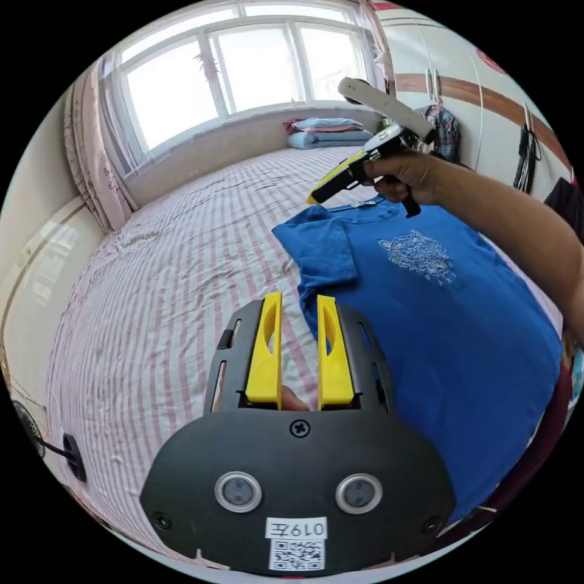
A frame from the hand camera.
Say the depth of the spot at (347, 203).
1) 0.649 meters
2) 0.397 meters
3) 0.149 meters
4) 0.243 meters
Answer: 1
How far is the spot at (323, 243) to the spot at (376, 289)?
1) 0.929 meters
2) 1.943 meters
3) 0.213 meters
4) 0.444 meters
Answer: 3
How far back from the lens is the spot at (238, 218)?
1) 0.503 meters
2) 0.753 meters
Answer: 2
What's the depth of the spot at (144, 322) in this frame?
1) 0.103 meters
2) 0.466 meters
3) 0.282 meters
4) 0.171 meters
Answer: 2
